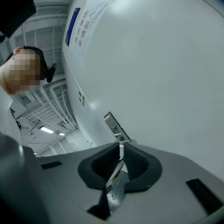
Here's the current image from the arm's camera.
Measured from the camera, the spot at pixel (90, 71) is 30.5 cm away.
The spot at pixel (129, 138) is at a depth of 28.8 cm.
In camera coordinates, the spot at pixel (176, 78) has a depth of 8.4 cm.
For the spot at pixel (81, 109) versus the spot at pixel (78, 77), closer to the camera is the spot at pixel (78, 77).
